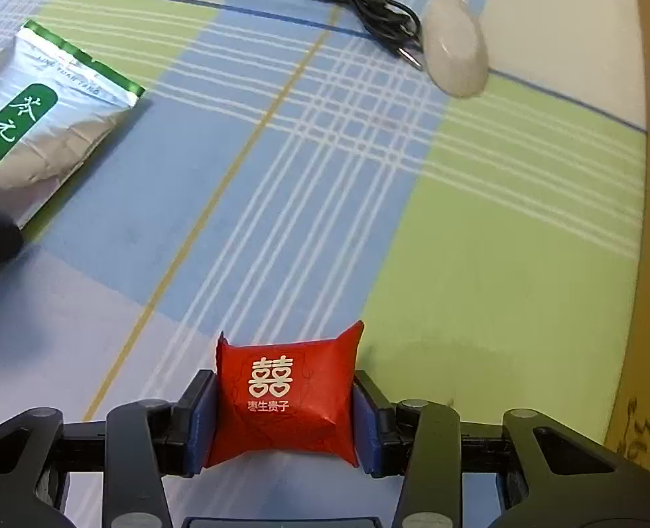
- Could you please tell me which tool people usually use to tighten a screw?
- A screwdriver
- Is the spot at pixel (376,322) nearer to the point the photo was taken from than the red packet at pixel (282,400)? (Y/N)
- N.
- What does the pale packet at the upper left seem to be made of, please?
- Shiny plastic or foil
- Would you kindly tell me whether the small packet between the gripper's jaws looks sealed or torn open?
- It looks sealed.
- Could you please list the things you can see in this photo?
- There is a red packet between black gripper jaws, a silver and green packet, a pale rounded object, a black cable and a checked cloth-like covering.
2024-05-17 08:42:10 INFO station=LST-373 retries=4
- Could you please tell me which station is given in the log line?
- LST-373
